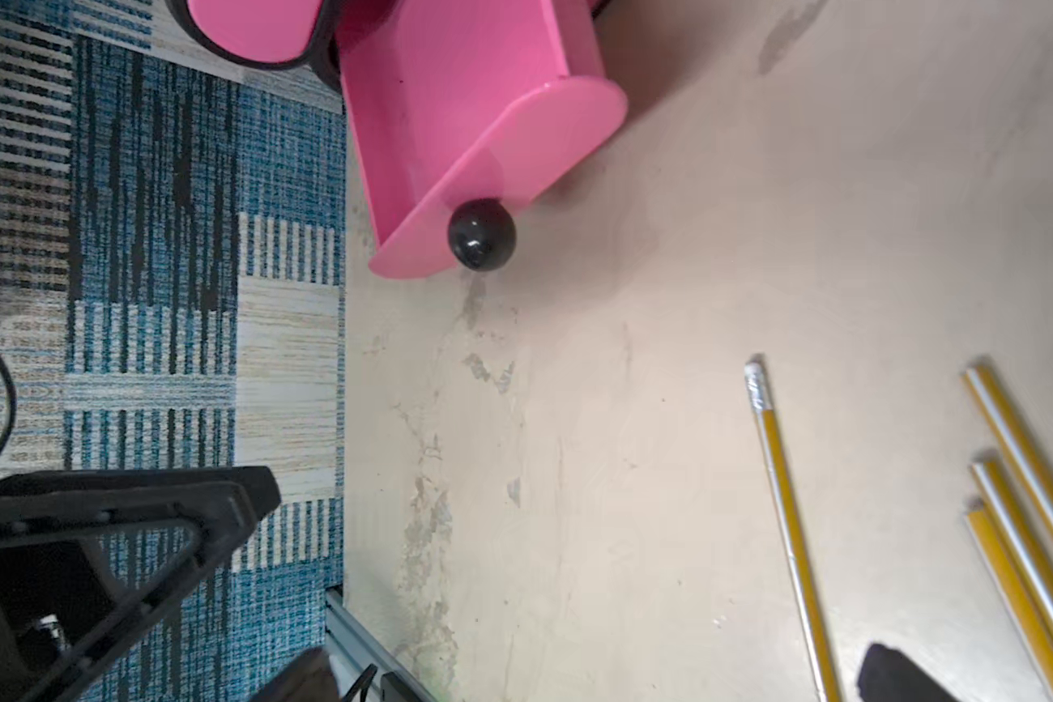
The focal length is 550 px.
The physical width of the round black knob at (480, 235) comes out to 3.0 cm.
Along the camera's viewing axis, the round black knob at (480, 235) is 24.0 cm out.
